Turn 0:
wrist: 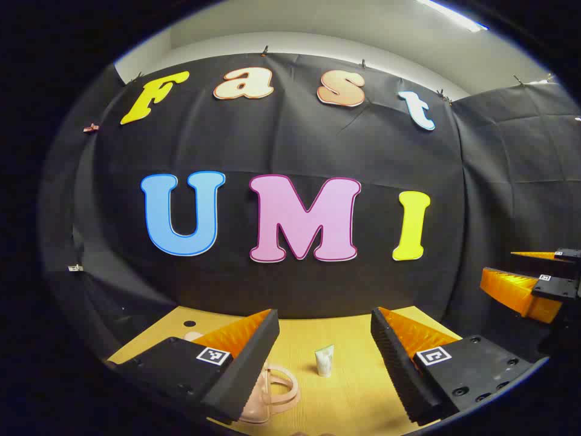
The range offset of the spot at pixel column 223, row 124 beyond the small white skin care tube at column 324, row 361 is 0.28m.
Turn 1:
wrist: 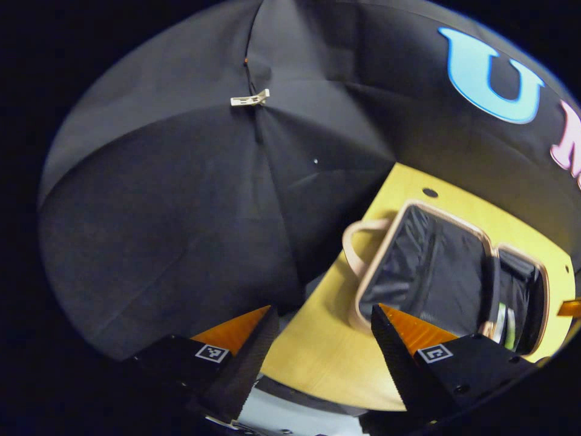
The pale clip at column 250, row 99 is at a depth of 0.34m.
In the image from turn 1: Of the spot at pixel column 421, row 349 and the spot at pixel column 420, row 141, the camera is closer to the spot at pixel column 421, row 349.
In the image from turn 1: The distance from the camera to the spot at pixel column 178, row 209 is 0.37m.
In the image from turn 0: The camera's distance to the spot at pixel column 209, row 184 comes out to 0.61m.
